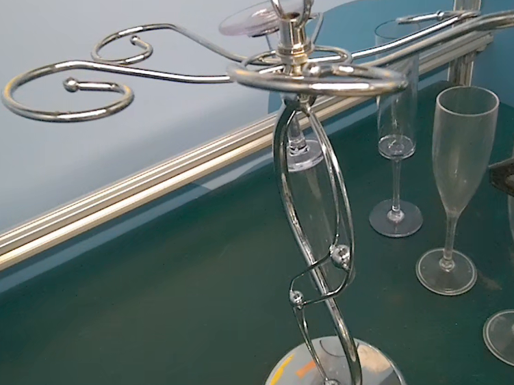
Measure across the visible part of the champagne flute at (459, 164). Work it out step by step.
True size ≈ 21.7 cm
Edge pixels: (443, 294), (469, 86)
Size in the image = √((469 - 443)² + (294 - 86)²) = 210 px
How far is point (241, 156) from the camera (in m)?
0.671
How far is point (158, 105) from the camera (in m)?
0.608
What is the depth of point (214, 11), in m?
0.593
